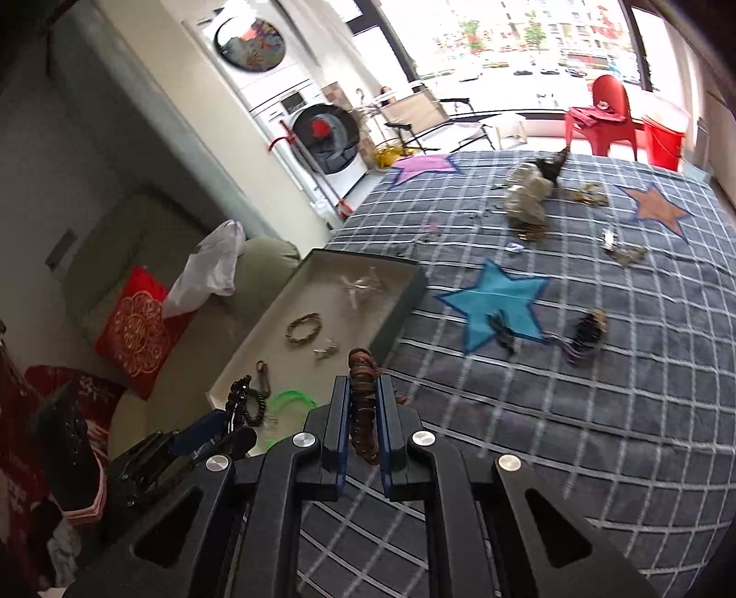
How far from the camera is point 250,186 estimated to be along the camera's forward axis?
1.03 m

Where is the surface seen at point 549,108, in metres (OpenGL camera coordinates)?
(1.317, 1.432, -1.226)

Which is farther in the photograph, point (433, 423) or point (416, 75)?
point (416, 75)

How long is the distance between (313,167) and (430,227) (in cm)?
104.0

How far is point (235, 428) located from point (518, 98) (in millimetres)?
2303

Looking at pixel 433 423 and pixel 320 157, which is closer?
pixel 433 423

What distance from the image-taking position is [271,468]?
0.06 m

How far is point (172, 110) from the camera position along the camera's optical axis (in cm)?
62.4

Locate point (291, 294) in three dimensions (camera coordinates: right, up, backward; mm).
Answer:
(-109, 32, -443)

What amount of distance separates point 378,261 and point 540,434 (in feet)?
0.93

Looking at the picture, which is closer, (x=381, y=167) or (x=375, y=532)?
(x=375, y=532)

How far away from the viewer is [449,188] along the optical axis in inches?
17.86

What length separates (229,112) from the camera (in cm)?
87.1

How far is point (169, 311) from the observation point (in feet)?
2.61

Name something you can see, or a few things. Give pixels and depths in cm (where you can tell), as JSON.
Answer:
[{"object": "brown bead bracelet", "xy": [363, 405]}, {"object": "grey checked bedspread", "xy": [598, 414]}, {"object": "beige pouch", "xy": [528, 197], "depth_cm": 29.5}, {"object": "dark clip", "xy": [501, 333], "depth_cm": 26.0}, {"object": "red cushion", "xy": [134, 331], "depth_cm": 79.8}]

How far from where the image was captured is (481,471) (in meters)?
0.07

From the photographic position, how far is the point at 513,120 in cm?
128.6

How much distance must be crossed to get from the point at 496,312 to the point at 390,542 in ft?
0.82
